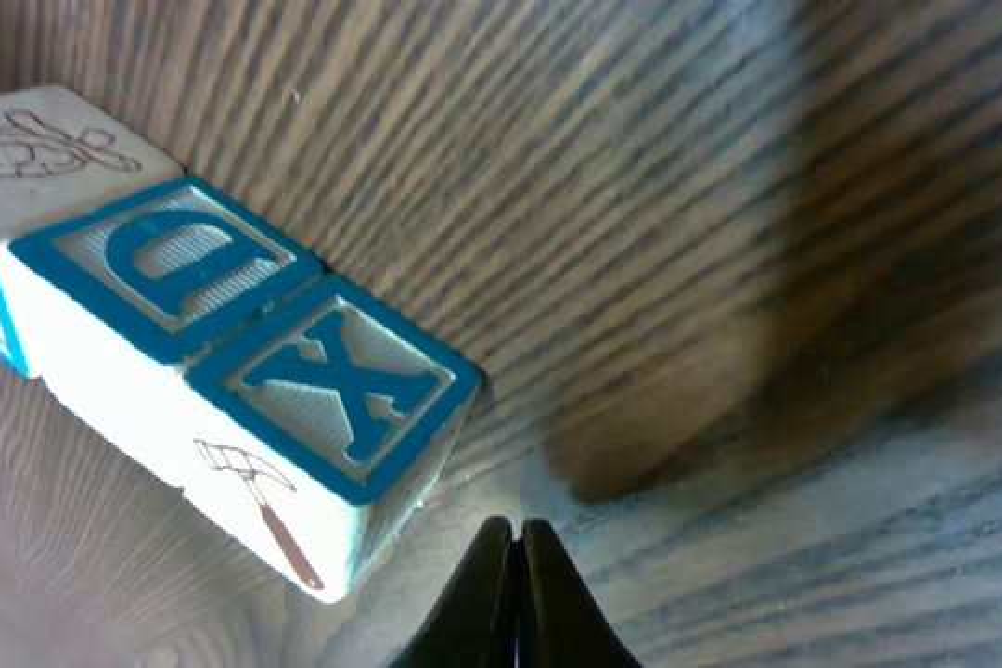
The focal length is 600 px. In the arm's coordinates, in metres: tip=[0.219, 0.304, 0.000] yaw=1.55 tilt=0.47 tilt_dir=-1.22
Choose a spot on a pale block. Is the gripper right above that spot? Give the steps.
Pale block: at (34, 158)
Spot straight below the gripper: (540, 504)
Error right in the picture: about -0.075 m
Error up in the picture: about 0.054 m
Picture right, in the arm's axes = (cos(yaw), sin(yaw)) = (cos(1.55), sin(1.55)) = (0.021, 1.000)
Picture up, in the arm's axes = (-sin(yaw), cos(yaw)) = (-1.000, 0.021)
Move = error right * picture right + error up * picture up = -0.075 * (0.021, 1.000) + 0.054 * (-1.000, 0.021) = (-0.056, -0.074) m
Target = tip + move = (0.219, 0.304) + (-0.056, -0.074) = (0.163, 0.230) m
Length of the move = sqrt((-0.056)^2 + (-0.074)^2) = 0.093 m
Lined up (within 0.02 m)? 0.093 >= 0.02, so no
